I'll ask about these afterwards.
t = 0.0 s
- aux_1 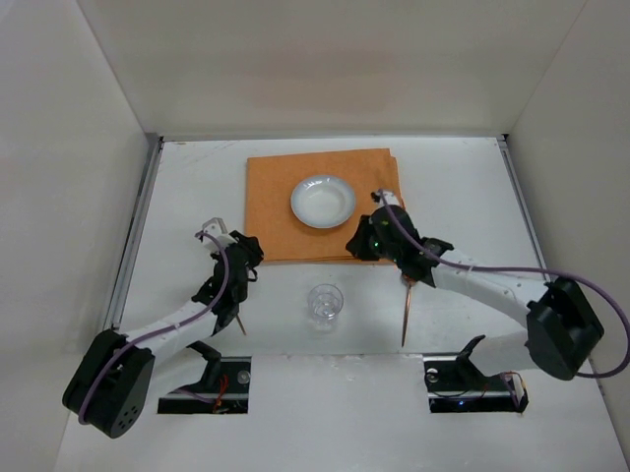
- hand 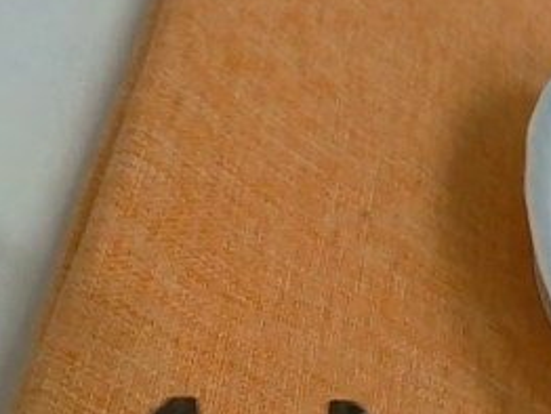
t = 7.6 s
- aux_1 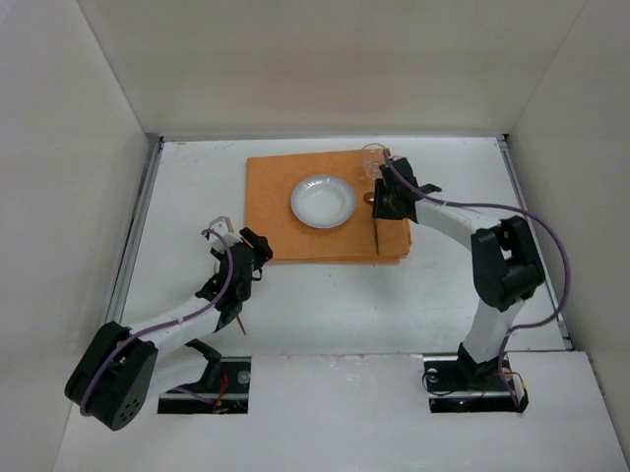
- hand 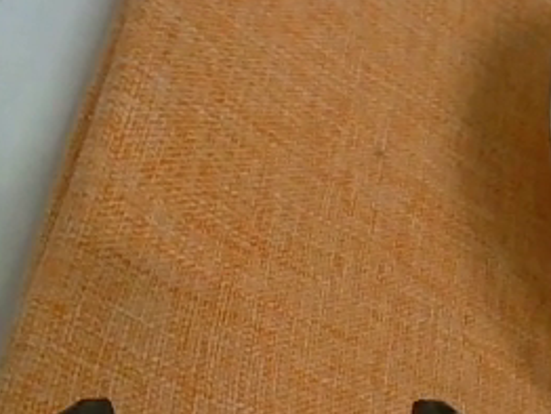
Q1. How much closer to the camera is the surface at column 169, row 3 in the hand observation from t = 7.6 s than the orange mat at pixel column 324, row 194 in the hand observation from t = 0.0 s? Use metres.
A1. 0.038

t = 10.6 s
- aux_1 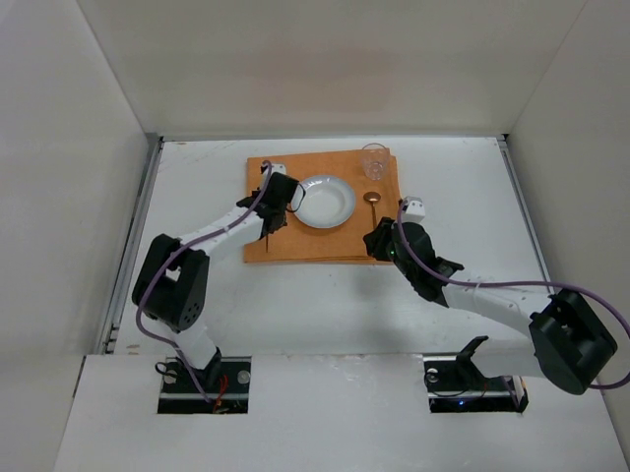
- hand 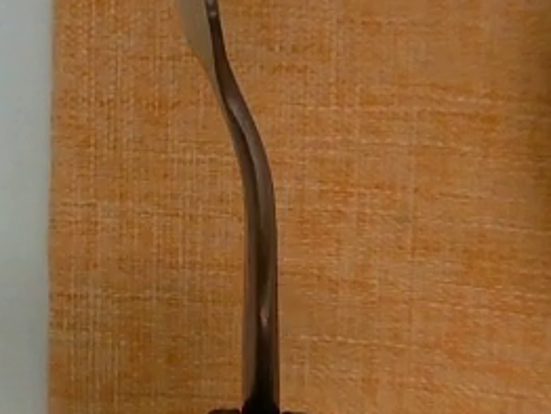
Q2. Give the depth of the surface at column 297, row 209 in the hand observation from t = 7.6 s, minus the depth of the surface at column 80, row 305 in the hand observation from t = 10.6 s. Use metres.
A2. 0.035

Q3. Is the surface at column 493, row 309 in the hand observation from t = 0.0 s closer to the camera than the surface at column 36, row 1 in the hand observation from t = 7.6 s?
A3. No

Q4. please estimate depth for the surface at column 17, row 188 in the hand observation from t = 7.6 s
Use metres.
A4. 0.224

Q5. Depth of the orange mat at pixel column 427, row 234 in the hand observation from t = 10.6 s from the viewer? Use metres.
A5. 0.208

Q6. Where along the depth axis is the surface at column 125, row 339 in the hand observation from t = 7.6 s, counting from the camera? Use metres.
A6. 0.202

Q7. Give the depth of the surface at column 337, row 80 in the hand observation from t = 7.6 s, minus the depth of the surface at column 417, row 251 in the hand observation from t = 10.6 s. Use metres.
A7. 0.067

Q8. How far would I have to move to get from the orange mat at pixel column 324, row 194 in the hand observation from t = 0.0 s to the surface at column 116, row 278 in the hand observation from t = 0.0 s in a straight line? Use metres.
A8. 0.089

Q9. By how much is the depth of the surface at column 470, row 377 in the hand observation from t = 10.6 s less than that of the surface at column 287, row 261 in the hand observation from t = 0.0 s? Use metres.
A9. 0.059

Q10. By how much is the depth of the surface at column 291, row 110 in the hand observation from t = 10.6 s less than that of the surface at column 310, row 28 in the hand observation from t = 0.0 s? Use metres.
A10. 0.096

